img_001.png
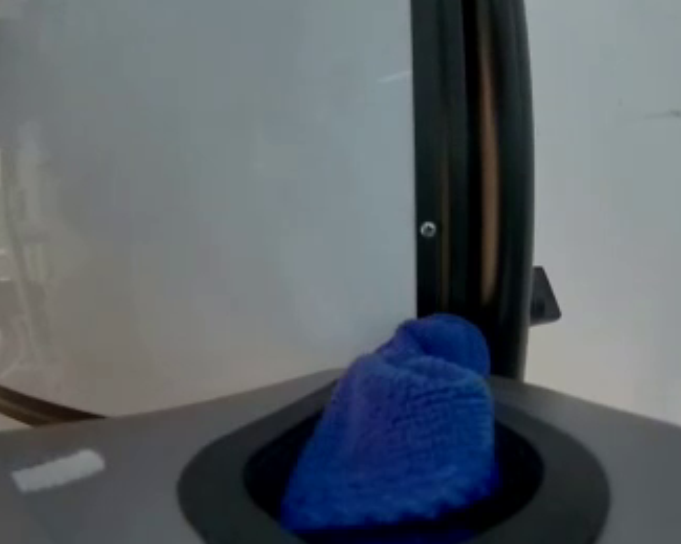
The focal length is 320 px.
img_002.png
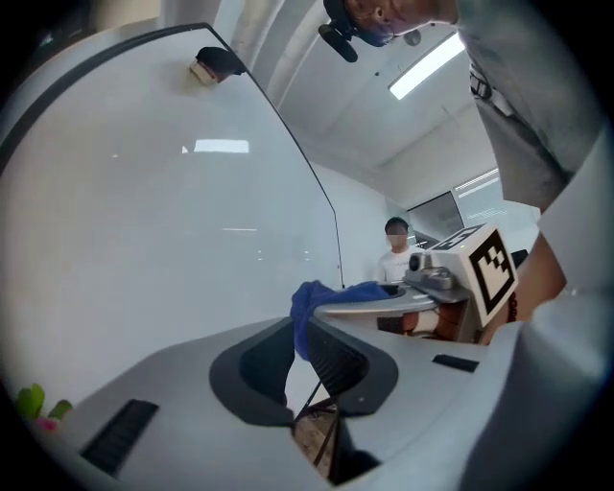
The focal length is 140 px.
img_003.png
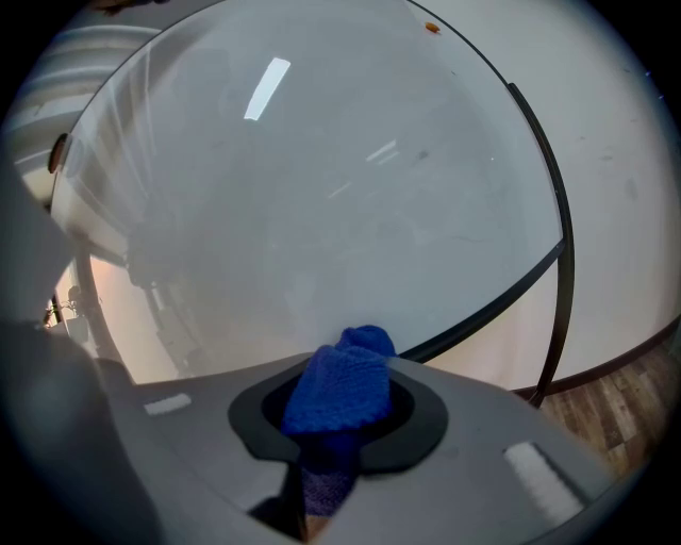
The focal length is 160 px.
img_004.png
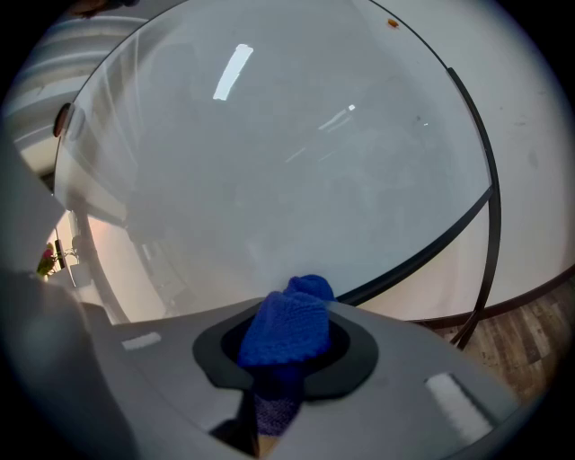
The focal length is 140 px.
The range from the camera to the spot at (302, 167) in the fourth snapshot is 11.7 cm.
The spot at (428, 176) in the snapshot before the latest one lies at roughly 12.2 cm from the camera.
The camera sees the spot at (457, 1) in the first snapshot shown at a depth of 8.8 cm.
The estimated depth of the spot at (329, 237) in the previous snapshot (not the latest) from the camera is 11.9 cm.
